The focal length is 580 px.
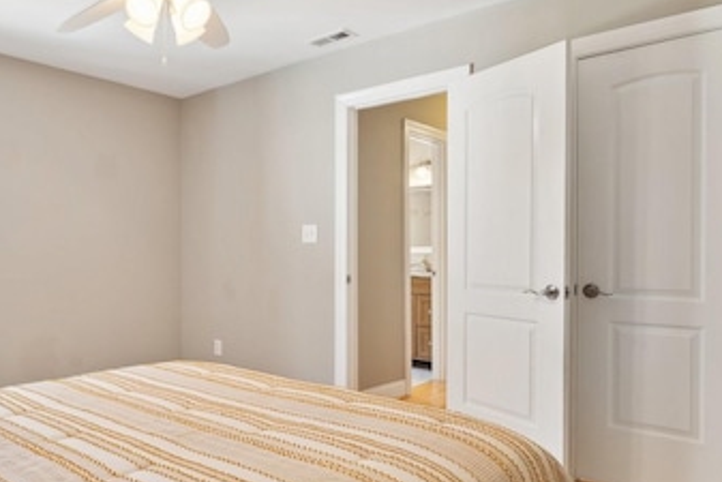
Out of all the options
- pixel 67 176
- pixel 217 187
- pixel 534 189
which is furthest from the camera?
pixel 217 187

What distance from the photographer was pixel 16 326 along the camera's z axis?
3.37m

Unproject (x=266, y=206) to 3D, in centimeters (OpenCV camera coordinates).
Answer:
(-71, -25, 416)

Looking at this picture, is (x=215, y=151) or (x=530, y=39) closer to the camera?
(x=530, y=39)

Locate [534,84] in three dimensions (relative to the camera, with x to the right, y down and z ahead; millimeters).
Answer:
(768, -729, 3011)

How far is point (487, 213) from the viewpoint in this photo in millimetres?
3216

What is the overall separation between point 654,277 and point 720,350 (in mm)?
380

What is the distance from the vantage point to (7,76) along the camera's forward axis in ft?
11.1

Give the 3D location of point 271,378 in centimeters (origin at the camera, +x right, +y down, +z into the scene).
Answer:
(-36, 53, 218)

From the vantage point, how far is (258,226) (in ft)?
13.7

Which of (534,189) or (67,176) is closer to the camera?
(534,189)

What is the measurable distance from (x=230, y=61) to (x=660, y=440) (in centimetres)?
318

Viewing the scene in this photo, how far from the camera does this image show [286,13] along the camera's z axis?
126 inches

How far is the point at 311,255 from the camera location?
13.0ft

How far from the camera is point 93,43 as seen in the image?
3.34m

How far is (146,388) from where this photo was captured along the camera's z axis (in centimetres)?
192

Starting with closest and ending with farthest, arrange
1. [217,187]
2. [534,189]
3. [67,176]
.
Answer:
[534,189] < [67,176] < [217,187]

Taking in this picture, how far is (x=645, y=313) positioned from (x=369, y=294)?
1750mm

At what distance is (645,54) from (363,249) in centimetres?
193

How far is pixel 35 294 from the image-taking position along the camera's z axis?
3493mm

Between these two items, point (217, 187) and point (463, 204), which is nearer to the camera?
point (463, 204)

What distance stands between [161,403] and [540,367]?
1.88m

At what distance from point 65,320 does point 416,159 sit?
379 centimetres
